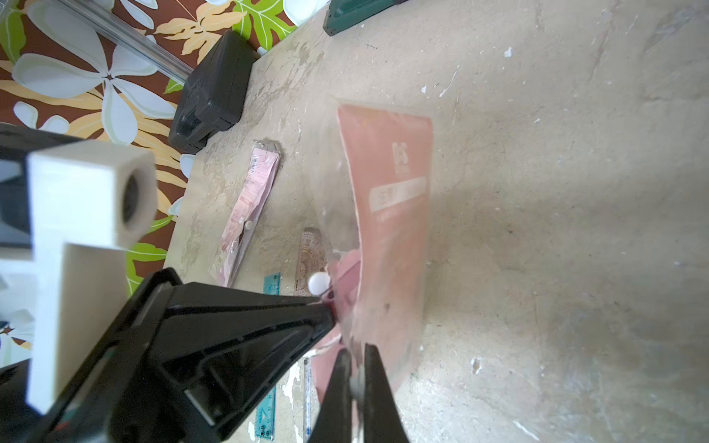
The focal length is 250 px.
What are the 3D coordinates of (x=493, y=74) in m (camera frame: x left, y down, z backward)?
(-0.117, -0.113, -0.206)

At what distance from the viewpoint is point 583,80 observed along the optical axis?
6.56 inches

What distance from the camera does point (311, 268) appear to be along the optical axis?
0.279m

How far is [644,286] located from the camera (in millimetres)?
128

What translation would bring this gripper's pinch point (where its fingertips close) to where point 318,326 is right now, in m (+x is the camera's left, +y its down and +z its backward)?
(0.019, 0.004, -0.042)

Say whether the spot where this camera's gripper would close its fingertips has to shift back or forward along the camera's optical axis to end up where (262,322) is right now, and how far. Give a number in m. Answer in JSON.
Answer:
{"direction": "forward", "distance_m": 0.027}

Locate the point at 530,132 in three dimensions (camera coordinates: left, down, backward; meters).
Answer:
(-0.128, -0.059, -0.178)

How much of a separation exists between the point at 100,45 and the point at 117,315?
743 millimetres

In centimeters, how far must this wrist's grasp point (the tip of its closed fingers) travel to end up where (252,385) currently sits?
7.2

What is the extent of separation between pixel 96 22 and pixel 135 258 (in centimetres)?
48.8

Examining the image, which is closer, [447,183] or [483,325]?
[483,325]

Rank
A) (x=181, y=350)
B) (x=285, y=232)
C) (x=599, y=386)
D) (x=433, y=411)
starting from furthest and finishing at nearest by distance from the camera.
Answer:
(x=285, y=232) → (x=433, y=411) → (x=599, y=386) → (x=181, y=350)

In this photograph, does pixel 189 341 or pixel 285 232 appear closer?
pixel 189 341

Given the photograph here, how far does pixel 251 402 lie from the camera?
0.426 feet

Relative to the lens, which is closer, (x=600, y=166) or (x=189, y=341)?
(x=189, y=341)

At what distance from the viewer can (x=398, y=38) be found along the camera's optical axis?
0.287 meters

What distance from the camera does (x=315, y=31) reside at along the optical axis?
1.362ft

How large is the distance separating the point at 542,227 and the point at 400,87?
7.37 inches

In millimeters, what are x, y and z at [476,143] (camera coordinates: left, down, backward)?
(-100, -58, -201)

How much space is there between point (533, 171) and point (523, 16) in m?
0.129

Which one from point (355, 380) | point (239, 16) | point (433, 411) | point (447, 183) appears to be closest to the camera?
point (355, 380)

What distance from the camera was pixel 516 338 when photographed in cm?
15.4

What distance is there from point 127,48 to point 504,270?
865 millimetres

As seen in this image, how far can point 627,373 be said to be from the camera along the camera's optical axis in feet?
0.407

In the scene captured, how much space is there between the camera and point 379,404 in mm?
67

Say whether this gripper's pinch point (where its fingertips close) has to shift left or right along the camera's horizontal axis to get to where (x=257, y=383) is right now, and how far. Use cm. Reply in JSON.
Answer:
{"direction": "left", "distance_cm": 5.1}

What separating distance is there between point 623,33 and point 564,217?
0.389 ft
